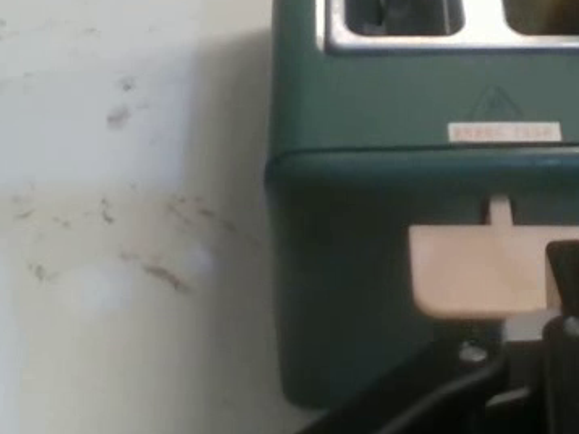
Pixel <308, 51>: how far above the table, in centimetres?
Its height is 15.3 cm.
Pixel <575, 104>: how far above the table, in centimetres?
It's 15.4 cm up.
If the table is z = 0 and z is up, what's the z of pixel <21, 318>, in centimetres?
It's 0.0 cm up.
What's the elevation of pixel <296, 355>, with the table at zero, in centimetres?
It's 5.0 cm up.
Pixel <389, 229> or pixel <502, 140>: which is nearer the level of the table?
It's pixel <389, 229>.
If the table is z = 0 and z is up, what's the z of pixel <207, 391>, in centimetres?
It's 0.0 cm up.
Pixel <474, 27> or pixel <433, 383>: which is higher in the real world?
It's pixel <433, 383>.
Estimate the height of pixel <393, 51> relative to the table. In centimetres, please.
It's 15.5 cm up.
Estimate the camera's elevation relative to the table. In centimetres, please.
It's 35.5 cm up.
